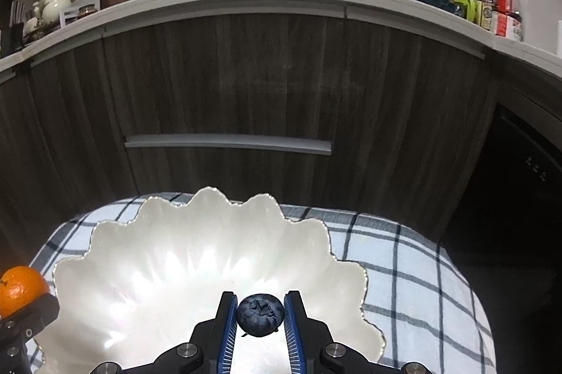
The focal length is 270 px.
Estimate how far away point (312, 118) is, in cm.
58.7
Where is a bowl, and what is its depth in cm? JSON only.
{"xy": [150, 277], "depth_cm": 26.7}
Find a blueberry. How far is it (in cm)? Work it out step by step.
Location: (260, 312)
Endpoints: (260, 293), (260, 337)
Size in pixels = 337 - 293 = 44 px
True size ~ 1.9 cm
Depth = focal length * true size / size in pixels = 270 * 1.9 / 44 = 11.7 cm
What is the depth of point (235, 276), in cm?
27.3
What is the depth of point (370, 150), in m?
0.61
